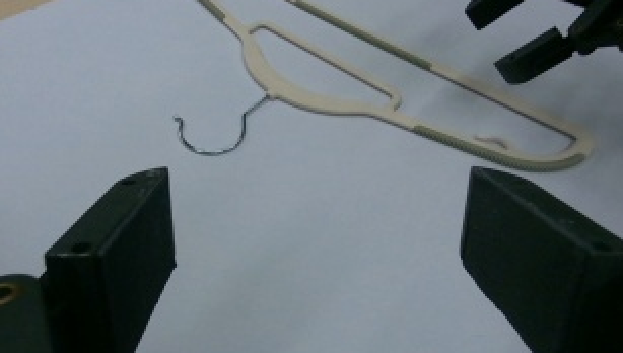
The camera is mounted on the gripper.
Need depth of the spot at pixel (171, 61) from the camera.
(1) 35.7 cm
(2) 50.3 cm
1
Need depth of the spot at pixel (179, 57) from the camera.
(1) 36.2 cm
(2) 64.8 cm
1
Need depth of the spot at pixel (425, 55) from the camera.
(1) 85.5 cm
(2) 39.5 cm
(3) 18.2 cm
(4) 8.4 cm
2
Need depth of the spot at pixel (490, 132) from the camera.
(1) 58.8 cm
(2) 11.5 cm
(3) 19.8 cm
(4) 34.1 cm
4
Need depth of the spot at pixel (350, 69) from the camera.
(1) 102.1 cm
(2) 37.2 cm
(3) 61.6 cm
2
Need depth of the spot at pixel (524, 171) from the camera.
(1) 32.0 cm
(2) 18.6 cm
1
